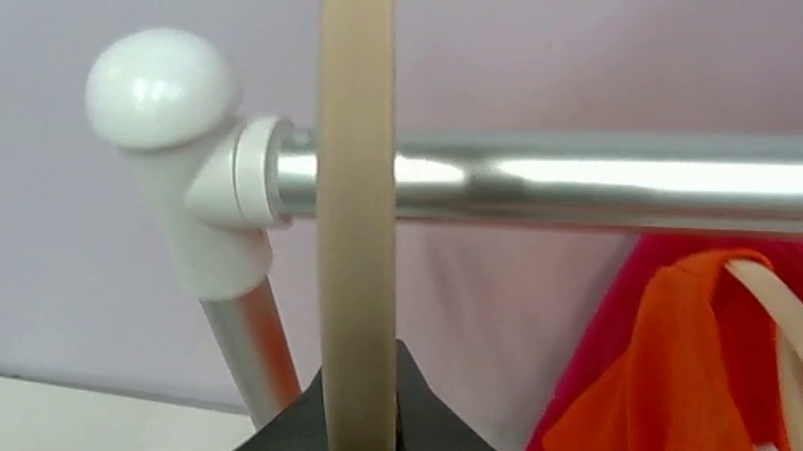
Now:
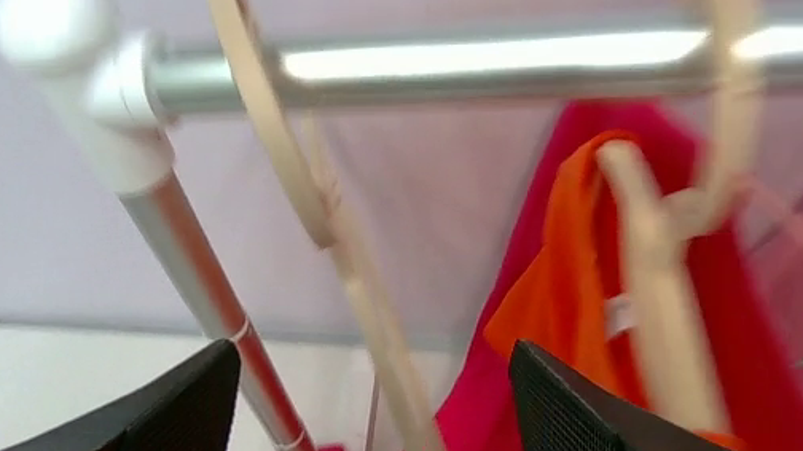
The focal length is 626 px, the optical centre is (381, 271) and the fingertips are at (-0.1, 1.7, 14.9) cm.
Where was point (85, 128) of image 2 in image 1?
[175, 217]
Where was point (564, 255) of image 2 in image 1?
[660, 376]
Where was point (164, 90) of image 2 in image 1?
[287, 190]
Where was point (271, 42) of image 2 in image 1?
[405, 142]
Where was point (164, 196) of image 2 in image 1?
[253, 300]
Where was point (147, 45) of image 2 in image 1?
[273, 137]
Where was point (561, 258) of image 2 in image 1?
[654, 378]
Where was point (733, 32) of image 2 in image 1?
out of view
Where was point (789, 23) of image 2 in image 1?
out of view
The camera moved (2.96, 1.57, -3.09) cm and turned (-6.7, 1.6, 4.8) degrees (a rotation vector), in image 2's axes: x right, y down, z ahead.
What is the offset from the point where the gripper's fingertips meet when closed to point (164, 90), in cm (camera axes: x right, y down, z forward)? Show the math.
In image 1: (287, 190)
Lens distortion: small
Without the rotation = (287, 190) rotated by (6.7, -1.6, -4.8) degrees = (257, 123)
Parallax in x = 257 - 164 = 93 px
Pixels from centre = 257 - 381 = -124 px
Depth = (focal length * move right - pixels from centre * move ahead) / parallax = (626 * 2.96 - (-124) * (-3.09)) / 93 = (1852.96 - 383.16) / 93 = 1469.8 / 93 = 15.8 cm
Right of the camera = (x - centre x) * depth / focal length = (164 - 381) * 15.8 / 626 = -5.5 cm
Down from the camera = (y - centre y) * depth / focal length = (90 - 271) * 15.8 / 626 = -4.6 cm
Offset = (right, down, depth) - fingertips = (-5.5, -4.6, 15.8) - (-0.1, 1.7, 14.9) = (-5.4, -6.3, 0.9) cm
Between the fingers? no
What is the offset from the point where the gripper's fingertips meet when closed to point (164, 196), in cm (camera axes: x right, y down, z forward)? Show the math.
In image 1: (253, 300)
Lens distortion: small
Without the rotation = (253, 300) rotated by (6.7, -1.6, -4.8) degrees = (234, 238)
Parallax in x = 234 - 164 = 70 px
Pixels from centre = 234 - 381 = -147 px
Depth = (focal length * move right - pixels from centre * move ahead) / parallax = (626 * 2.96 - (-147) * (-3.09)) / 70 = (1852.96 - 454.23) / 70 = 1398.73 / 70 = 20.0 cm
Right of the camera = (x - centre x) * depth / focal length = (164 - 381) * 20.0 / 626 = -6.9 cm
Down from the camera = (y - centre y) * depth / focal length = (196 - 271) * 20.0 / 626 = -2.4 cm
Offset = (right, down, depth) - fingertips = (-6.9, -2.4, 20.0) - (-0.1, 1.7, 14.9) = (-6.8, -4.1, 5.1) cm
Between the fingers? no
